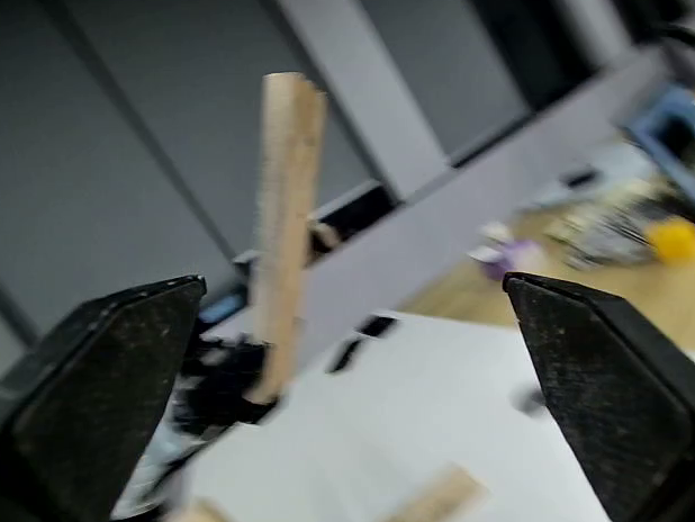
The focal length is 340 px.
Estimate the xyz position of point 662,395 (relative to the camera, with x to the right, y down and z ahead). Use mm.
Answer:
(48, 21, 51)

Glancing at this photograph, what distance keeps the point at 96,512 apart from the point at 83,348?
0.029 m

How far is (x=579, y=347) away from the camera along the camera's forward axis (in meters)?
0.068

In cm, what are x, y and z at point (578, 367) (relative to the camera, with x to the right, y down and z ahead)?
(4.6, 2.1, 6.8)

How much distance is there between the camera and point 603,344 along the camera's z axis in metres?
0.062

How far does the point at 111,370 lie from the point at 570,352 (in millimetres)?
89

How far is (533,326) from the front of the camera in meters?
0.084

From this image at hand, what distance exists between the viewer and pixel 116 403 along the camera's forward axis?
0.062 metres

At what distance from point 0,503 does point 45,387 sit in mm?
16

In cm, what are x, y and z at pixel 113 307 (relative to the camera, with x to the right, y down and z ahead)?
(-4.3, 0.9, 6.3)

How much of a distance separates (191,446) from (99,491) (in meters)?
0.276

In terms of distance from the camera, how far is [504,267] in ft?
2.828

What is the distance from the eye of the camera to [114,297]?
0.066 metres

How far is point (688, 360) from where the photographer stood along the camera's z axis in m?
0.054

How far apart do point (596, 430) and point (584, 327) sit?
0.76 inches

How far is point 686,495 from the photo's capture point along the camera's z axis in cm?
4.6

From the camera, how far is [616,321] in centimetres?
6.1

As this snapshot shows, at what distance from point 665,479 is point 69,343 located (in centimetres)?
9.5
